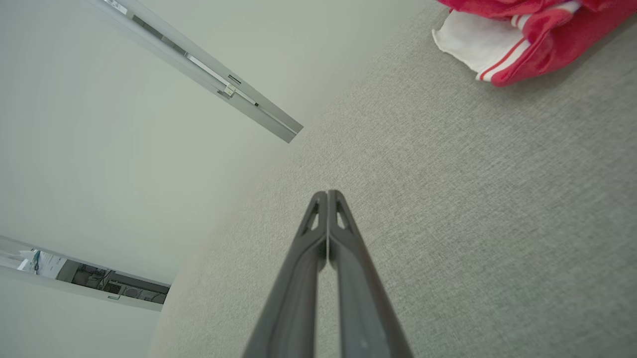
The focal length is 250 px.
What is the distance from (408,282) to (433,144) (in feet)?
0.345

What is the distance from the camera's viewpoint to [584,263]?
4.18 inches

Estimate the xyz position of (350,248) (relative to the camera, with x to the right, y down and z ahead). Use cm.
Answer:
(1.0, 2.1, 7.3)

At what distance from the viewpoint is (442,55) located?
0.238 metres

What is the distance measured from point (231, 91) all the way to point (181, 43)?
15.8cm

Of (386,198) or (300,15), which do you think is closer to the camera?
(386,198)

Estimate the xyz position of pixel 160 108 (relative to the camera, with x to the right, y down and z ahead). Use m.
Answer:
(-0.437, -0.195, 0.690)

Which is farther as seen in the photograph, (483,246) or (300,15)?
(300,15)

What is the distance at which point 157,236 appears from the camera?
99.8cm

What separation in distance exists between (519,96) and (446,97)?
0.184ft

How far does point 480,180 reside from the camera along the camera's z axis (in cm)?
15.5

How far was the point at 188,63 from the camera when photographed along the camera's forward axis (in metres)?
0.630

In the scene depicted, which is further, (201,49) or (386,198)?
(201,49)

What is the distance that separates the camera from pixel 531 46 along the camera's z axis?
132 mm

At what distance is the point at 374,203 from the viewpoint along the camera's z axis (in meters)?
0.210

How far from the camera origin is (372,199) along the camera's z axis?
21.4 cm

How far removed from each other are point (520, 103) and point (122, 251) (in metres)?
1.339
